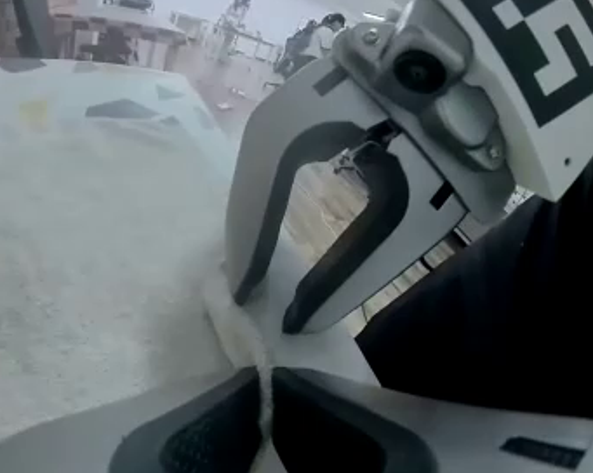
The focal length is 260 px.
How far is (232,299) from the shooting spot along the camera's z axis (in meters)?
0.123

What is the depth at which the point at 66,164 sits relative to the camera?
0.482ft

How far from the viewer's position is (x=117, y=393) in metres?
0.078

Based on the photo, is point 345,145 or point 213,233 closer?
point 345,145

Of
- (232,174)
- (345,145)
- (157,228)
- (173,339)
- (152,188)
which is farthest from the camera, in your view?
(232,174)

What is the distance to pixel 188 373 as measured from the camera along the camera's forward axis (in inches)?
3.88

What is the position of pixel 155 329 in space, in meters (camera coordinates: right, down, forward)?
(-0.064, 0.043, 0.105)

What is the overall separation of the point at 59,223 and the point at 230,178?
0.142 meters

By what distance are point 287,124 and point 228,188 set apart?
0.111m

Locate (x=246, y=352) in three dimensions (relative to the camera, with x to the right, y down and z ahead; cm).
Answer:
(-2.2, 5.3, 11.2)

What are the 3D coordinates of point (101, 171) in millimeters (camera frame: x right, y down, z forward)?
(-141, -49, 159)

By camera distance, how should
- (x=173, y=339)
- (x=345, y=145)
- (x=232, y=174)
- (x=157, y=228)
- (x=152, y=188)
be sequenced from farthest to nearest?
(x=232, y=174) > (x=152, y=188) > (x=157, y=228) > (x=345, y=145) > (x=173, y=339)

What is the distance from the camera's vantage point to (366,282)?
127 mm

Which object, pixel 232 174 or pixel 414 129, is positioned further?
pixel 232 174

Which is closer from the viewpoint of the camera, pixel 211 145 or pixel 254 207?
pixel 254 207

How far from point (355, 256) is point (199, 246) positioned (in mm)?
93

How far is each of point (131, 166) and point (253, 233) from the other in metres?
0.133

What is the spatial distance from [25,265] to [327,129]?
0.538ft

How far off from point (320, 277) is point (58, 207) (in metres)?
0.159

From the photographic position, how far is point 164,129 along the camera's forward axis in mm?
241

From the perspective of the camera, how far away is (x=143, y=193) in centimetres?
16.3

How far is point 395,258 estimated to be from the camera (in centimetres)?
12.6

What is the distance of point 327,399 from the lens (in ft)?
0.200
